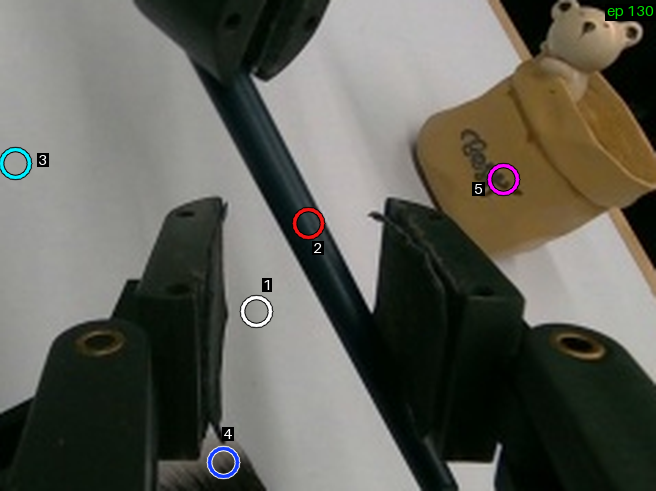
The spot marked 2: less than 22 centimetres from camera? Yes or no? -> yes
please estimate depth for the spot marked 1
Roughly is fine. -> approx. 19 centimetres
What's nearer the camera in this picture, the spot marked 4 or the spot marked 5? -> the spot marked 4
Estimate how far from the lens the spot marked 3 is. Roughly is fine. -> approx. 16 centimetres
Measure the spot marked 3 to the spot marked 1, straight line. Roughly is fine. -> approx. 9 centimetres
